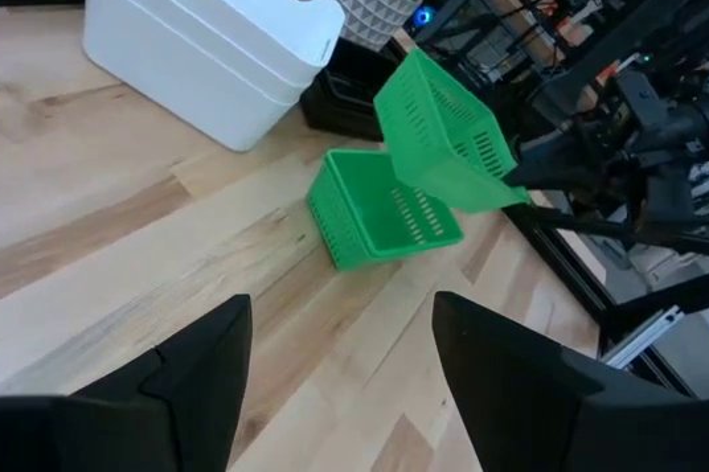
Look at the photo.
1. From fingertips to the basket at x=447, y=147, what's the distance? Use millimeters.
234 mm in a straight line.
